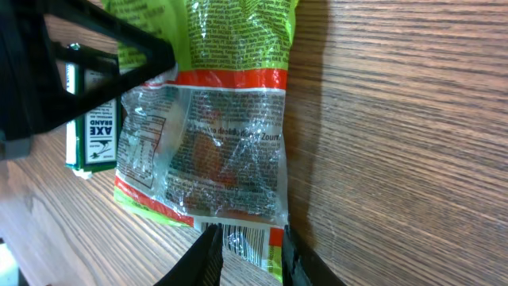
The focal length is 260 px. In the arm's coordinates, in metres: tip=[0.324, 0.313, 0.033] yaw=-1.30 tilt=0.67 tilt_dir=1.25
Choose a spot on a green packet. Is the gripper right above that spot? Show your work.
Green packet: at (94, 128)
Spot straight below the gripper: (290, 211)
Offset right in the image: about -0.159 m
Offset up in the image: about 0.038 m
Image right, in the arm's axes = (cos(yaw), sin(yaw)) = (cos(-1.30), sin(-1.30)) = (0.267, -0.964)
Image up, in the arm's axes = (-sin(yaw), cos(yaw)) = (0.964, 0.267)
Move = offset right * image right + offset up * image up = -0.159 * (0.267, -0.964) + 0.038 * (0.964, 0.267) = (-0.006, 0.163) m
Target = tip + move = (0.324, 0.313) + (-0.006, 0.163) = (0.318, 0.476) m
Length of the move = sqrt((-0.006)^2 + 0.163^2) = 0.163 m
Lined up (within 0.02 m)? 0.163 >= 0.02, so no
